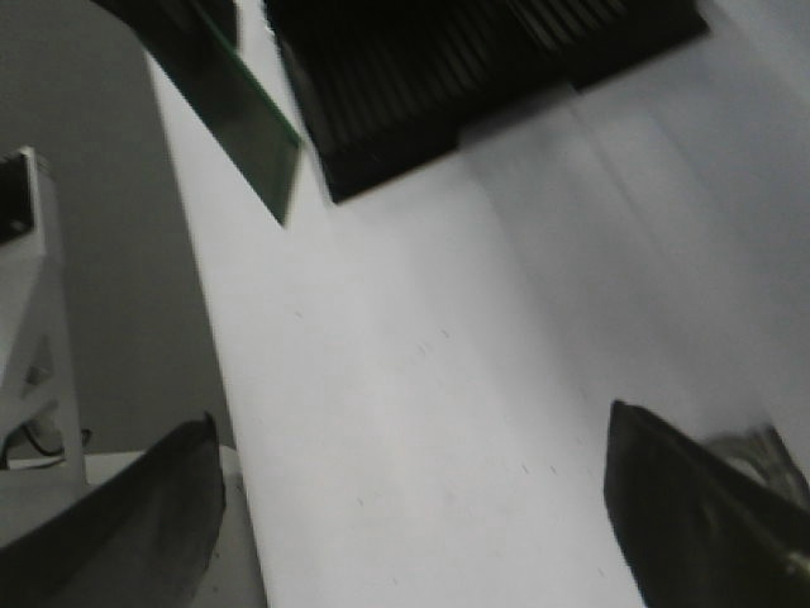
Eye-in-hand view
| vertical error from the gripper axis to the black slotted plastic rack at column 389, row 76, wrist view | up by 5.7 cm |
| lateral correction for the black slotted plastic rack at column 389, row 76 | left |
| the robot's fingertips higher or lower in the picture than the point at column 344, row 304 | lower |
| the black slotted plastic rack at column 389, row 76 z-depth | 41.8 cm |
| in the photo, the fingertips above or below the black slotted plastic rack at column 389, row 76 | below |
